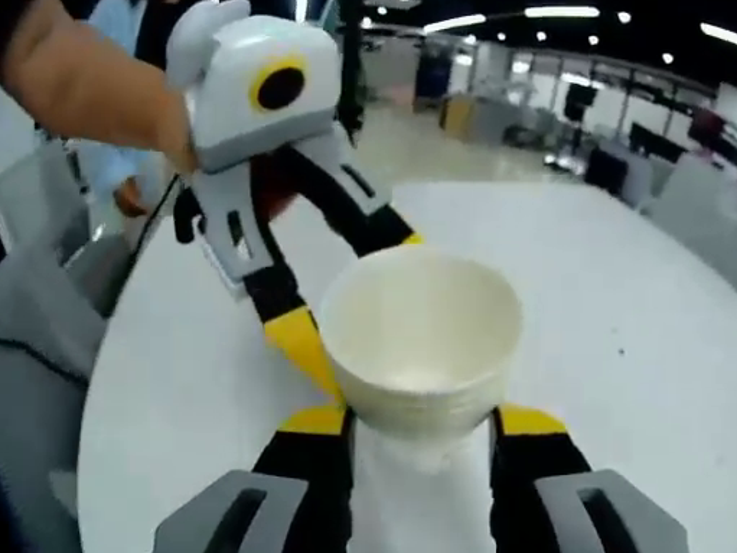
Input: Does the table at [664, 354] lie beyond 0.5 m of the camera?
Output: No.
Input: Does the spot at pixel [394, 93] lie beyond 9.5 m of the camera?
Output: No.
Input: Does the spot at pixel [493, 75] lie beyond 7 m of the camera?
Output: No.
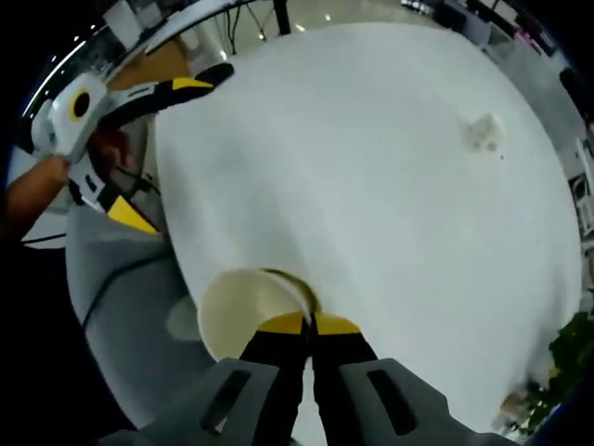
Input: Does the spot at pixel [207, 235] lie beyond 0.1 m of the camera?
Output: Yes.
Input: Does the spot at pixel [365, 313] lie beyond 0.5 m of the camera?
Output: No.
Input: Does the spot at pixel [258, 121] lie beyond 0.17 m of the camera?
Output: Yes.
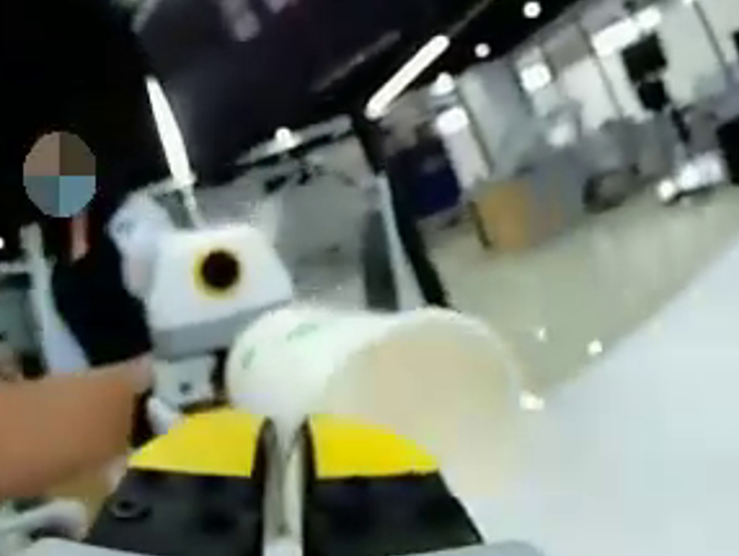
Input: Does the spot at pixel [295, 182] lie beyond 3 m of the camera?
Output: Yes.
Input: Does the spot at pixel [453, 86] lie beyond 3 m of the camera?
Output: Yes.
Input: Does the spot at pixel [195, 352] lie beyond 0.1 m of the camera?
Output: Yes.
